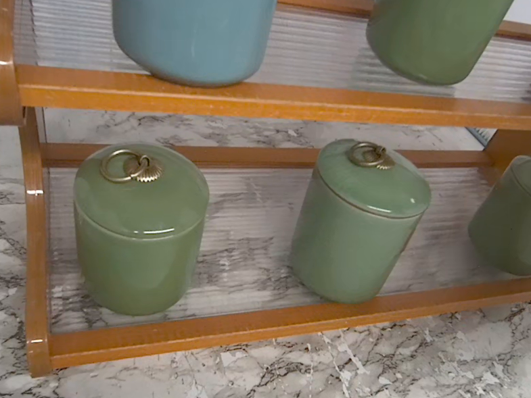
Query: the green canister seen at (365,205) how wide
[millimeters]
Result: About 73 mm.
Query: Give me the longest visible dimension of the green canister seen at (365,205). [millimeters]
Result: About 105 mm.
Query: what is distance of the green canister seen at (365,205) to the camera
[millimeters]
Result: About 280 mm.
